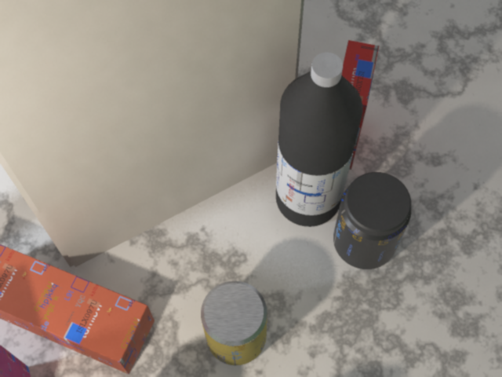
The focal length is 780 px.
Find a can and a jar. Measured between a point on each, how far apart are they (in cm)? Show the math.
Can: at (234, 322), depth ≈ 85.4 cm
Jar: at (372, 220), depth ≈ 88.3 cm
Offset in the image plane ≈ 19.1 cm
Depth offset = 88.3 - 85.4 = 2.9 cm
Total distance = √(offset in the image plane² + depth offset²) = √(19.1² + 2.9²) = 19.3 cm
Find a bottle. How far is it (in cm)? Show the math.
Pixel: (316, 142)
Edges: (279, 130), (353, 148)
Apparent span = √((353 - 279)² + (148 - 130)²) = 76 px
Actual span ≈ 8.5 cm
Distance = focal length × actual span / apparent span = 780 × 8.5 / 76 = 87.2 cm
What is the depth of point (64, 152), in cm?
76.3
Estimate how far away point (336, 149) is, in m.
0.826
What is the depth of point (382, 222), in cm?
88.2
